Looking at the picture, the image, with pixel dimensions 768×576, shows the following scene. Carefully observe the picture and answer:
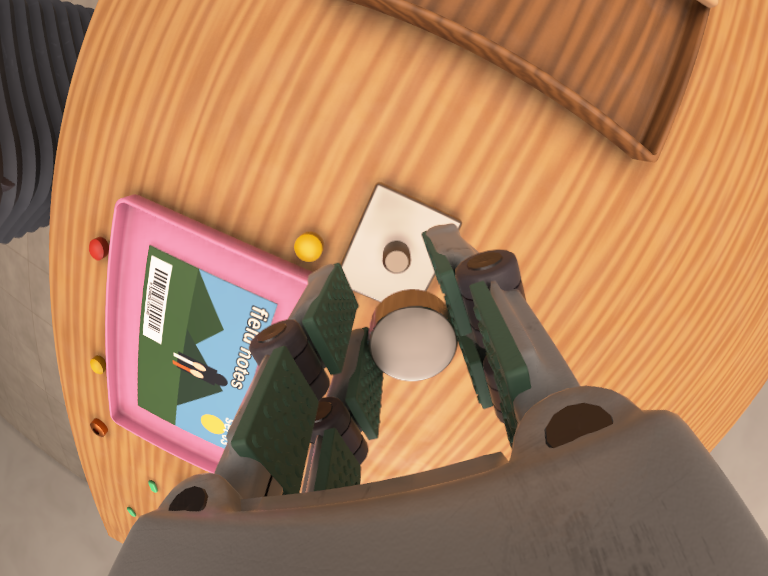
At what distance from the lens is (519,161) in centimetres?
31.6

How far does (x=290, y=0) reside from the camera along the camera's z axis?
0.844 ft

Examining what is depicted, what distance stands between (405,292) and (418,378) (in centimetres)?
3.5

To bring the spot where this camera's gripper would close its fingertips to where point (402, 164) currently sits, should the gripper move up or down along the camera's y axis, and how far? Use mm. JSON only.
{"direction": "up", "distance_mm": 128}

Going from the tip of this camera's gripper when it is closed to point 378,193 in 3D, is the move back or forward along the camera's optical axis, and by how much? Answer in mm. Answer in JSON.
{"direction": "forward", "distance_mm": 192}

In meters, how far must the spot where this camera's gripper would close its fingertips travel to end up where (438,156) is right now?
0.24

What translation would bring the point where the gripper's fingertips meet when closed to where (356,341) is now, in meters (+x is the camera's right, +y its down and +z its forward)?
(-0.018, 0.008, 0.010)

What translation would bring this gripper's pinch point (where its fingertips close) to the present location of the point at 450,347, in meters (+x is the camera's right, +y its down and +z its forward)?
(0.018, 0.010, 0.006)

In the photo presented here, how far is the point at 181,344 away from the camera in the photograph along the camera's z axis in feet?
1.31

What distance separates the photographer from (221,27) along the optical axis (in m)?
0.27

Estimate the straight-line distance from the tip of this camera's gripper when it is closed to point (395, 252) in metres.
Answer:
0.19

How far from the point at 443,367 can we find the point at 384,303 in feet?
0.11

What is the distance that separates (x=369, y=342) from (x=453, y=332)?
1.25 inches

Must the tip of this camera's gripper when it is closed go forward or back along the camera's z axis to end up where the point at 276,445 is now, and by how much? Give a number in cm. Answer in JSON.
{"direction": "back", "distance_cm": 6.3}

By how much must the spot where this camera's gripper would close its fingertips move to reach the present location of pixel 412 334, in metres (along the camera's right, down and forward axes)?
(0.004, 0.004, 0.004)

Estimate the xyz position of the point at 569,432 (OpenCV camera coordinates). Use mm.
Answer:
(21, 16, 34)

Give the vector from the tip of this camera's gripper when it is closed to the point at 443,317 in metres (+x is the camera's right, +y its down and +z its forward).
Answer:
(0.015, -0.002, 0.001)

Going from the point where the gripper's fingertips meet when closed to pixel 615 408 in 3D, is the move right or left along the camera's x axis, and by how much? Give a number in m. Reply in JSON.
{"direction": "right", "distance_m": 0.020}

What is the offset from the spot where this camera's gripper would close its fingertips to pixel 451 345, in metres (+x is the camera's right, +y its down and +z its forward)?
(0.019, 0.009, 0.006)

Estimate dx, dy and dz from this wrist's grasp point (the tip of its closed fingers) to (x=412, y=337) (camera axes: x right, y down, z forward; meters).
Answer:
(0.004, 0.005, 0.005)
